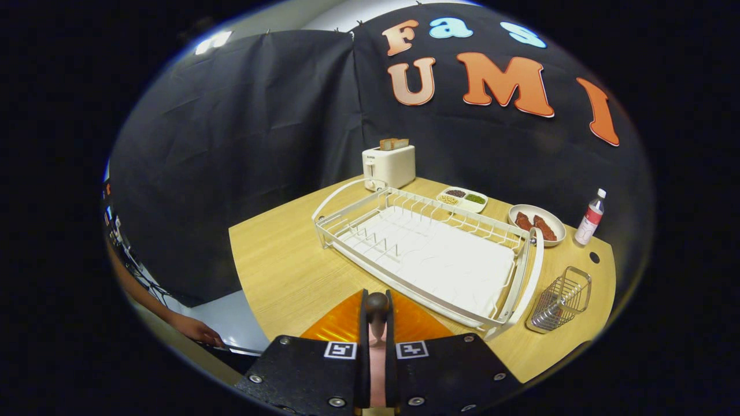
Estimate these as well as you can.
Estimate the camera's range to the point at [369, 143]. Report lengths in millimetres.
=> 1038mm.
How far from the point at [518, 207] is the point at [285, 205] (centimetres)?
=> 77.4cm.
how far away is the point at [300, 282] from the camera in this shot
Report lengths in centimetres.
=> 30.3cm.
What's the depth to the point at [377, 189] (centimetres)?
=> 62.1cm.
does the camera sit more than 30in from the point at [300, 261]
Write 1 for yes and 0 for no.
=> 0
